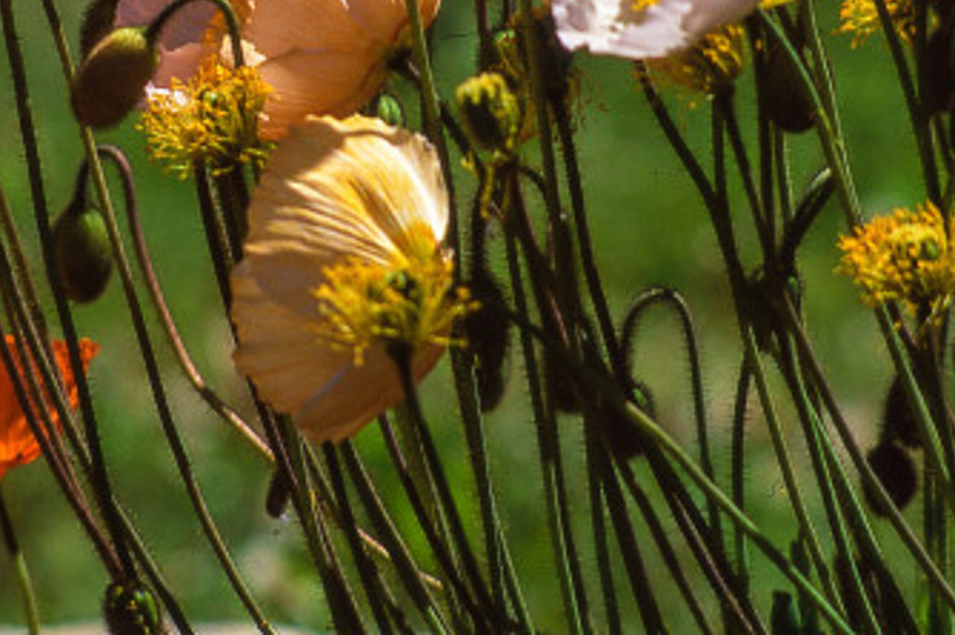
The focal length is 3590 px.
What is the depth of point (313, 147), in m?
0.642
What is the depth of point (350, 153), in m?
0.640
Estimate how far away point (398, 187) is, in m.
0.638
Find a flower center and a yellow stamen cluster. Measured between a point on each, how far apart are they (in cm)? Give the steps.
Flower center: at (393, 298), depth ≈ 62.4 cm
Yellow stamen cluster: at (916, 258), depth ≈ 65.3 cm
Offset across the image ≈ 9.7 cm
Depth offset = 65.3 - 62.4 = 2.9 cm
Total distance = √(offset across the image² + depth offset²) = √(9.7² + 2.9²) = 10.1 cm
